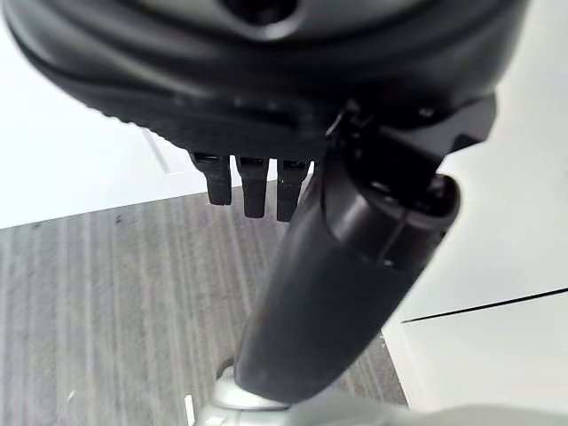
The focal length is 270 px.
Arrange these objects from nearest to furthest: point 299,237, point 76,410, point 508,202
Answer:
point 299,237 → point 508,202 → point 76,410

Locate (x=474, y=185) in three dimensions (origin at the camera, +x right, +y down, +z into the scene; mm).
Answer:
(185, -39, 282)

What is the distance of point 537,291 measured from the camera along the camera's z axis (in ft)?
0.798

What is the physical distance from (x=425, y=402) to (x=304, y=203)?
25.14 inches

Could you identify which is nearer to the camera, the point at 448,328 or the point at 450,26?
the point at 450,26

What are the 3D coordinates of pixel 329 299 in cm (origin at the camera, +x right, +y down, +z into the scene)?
(0.8, 1.8, 6.4)

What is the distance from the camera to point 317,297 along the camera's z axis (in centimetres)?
6.5

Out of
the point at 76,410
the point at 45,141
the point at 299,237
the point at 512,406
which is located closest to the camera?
the point at 299,237

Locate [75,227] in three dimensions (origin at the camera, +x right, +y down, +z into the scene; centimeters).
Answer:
(-55.3, 1.3, 68.0)

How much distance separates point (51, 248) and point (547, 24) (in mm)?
930

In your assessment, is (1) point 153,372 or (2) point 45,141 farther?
(1) point 153,372

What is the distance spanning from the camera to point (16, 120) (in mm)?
422

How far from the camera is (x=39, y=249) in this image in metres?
0.657

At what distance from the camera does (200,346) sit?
58.5 cm

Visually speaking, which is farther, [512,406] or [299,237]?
[512,406]

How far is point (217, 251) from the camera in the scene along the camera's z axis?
2.183ft

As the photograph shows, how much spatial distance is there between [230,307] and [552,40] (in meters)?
0.631

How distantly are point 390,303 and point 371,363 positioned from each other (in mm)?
619

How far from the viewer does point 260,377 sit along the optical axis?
0.304 ft

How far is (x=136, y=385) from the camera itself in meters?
0.557

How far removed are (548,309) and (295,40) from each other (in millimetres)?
313

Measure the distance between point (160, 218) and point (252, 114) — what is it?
723mm

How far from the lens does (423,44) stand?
0.145 ft
